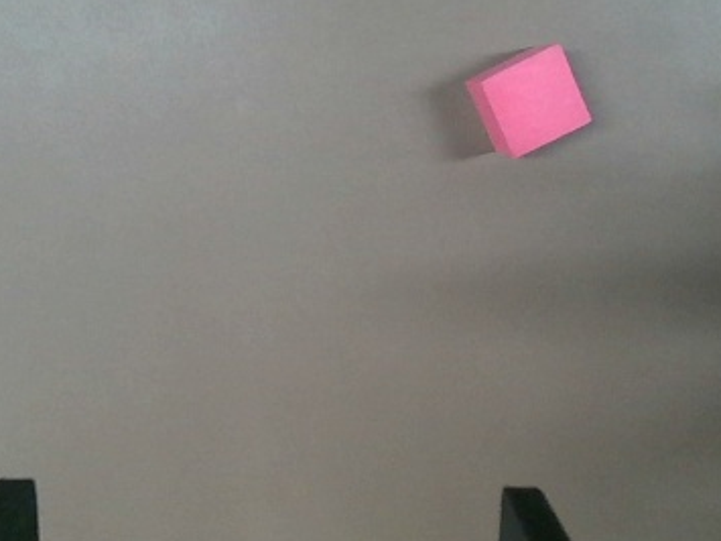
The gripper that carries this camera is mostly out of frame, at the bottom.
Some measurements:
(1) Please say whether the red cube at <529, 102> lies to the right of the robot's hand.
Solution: yes
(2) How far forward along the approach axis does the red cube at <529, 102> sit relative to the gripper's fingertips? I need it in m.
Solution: roughly 0.389 m
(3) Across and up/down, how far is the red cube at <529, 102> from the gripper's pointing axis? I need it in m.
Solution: right by 0.154 m, up by 0.118 m
